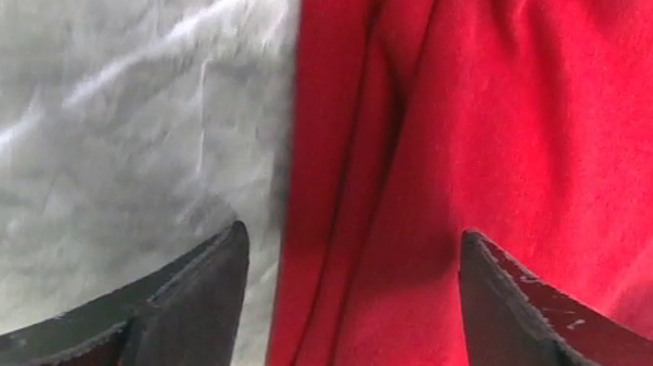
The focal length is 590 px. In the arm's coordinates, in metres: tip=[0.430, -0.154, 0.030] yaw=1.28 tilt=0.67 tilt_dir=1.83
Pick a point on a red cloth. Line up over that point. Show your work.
Red cloth: pixel (579, 45)
Where the gripper would land: (343, 232)
Gap right in the picture ≈ 0.058 m
Gap up in the picture ≈ 0.043 m
Picture right, in the arm's axes = (cos(yaw), sin(yaw)) = (cos(1.28), sin(1.28)) = (0.287, 0.958)
Picture up, in the arm's axes = (-sin(yaw), cos(yaw)) = (-0.958, 0.287)
Move = gap right · picture right + gap up · picture up = 0.058 · (0.287, 0.958) + 0.043 · (-0.958, 0.287) = (-0.025, 0.068) m
Target = tip + move = (0.430, -0.154) + (-0.025, 0.068) = (0.405, -0.086) m
Length of the move = √((-0.025)² + 0.068²) = 0.072 m
Lined up to begin with (within 0.02 m)? 0.072 ≥ 0.02, so no
